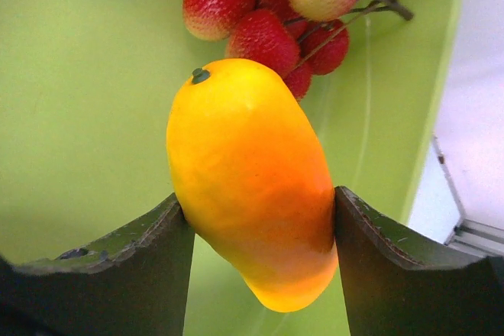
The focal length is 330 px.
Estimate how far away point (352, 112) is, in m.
0.242
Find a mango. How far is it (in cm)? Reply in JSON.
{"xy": [246, 161], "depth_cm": 10.2}
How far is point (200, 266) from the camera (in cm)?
21.7
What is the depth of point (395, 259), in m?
0.075
